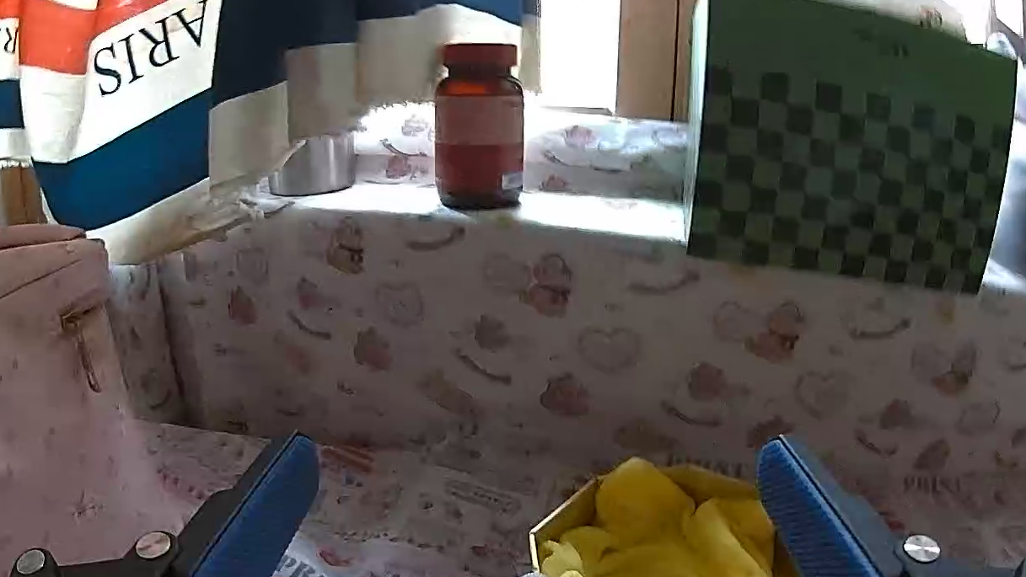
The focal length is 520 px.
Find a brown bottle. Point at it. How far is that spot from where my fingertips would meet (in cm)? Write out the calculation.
Where the fingertips would meet: at (534, 420), depth ~ 13.1 cm
Brown bottle: at (479, 100), depth ~ 29.3 cm
Forward = object depth - fingertip depth = 29.3 - 13.1 = 16.2 cm
Right of the fingertips ~ -3.3 cm
Down from the fingertips ~ -14.5 cm
Straight-line distance = sqrt(forward**2 + right**2 + down**2) = sqrt(16.2**2 + (-3.3)**2 + (-14.5)**2) = 22.0 cm
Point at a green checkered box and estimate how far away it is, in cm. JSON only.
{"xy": [849, 138], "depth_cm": 20.2}
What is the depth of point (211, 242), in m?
0.348
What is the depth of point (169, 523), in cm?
20.8
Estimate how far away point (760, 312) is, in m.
0.267
